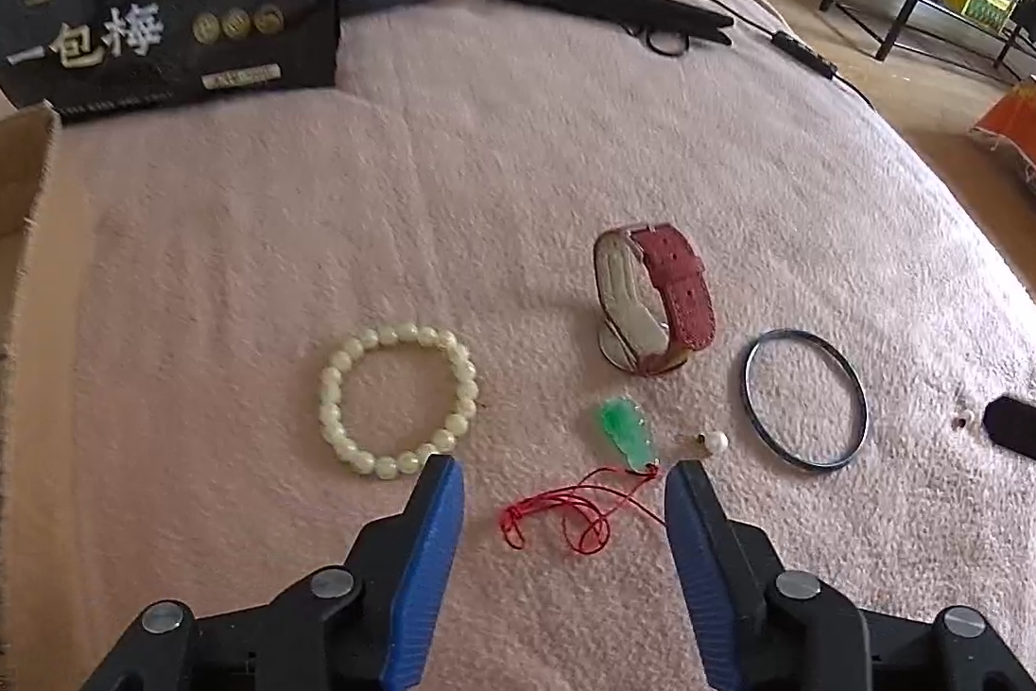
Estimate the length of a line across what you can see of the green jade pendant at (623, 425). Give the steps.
Real size ≈ 2.9 cm
Endpoints: (608, 400), (648, 466)
Size in pixels = √((648 - 608)² + (466 - 400)²) = 77 px
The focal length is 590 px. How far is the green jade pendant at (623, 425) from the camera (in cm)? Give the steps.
Distance = focal length · real size / size in pixels = 590 · 2.9 / 77 = 22.2 cm
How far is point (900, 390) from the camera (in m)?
0.257
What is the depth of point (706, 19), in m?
0.431
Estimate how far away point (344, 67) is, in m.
0.324
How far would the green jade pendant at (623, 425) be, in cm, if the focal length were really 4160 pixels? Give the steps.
Distance = focal length · real size / size in pixels = 4160 · 2.9 / 77 = 156.7 cm
